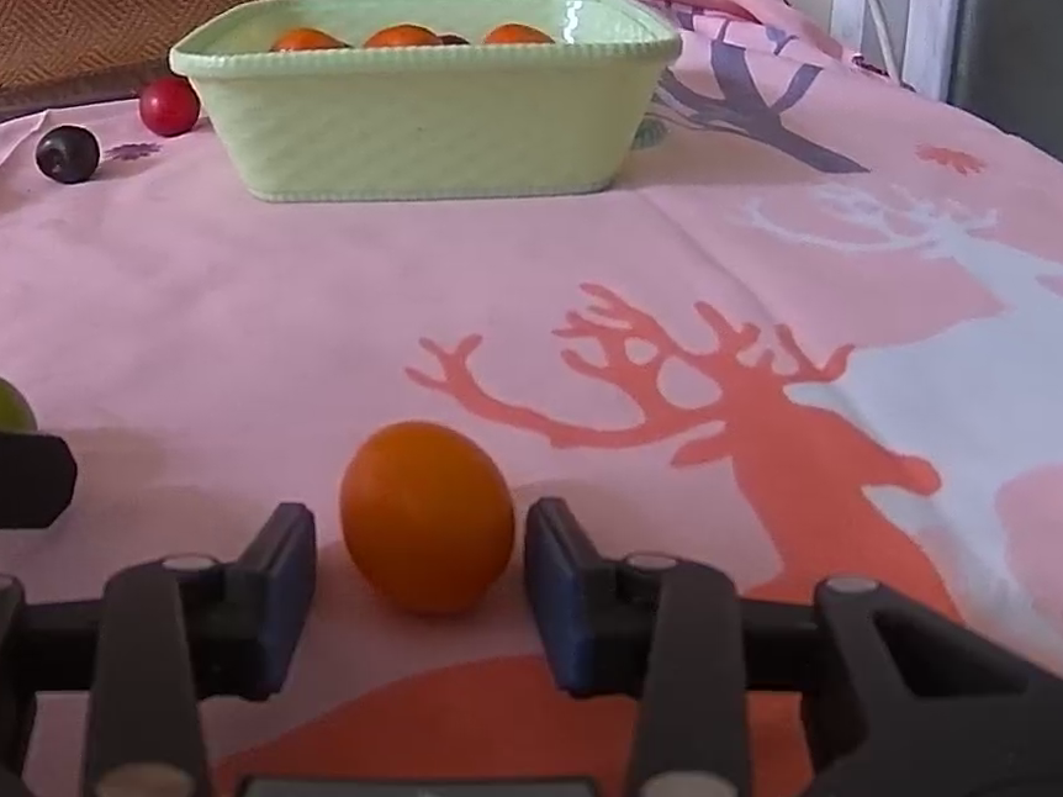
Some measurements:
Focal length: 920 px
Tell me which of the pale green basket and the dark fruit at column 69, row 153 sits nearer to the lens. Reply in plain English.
In this photo, of the pale green basket and the dark fruit at column 69, row 153, the one closer to the camera is the pale green basket.
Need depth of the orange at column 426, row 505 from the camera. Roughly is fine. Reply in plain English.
The distance between the lens and the orange at column 426, row 505 is 13 cm.
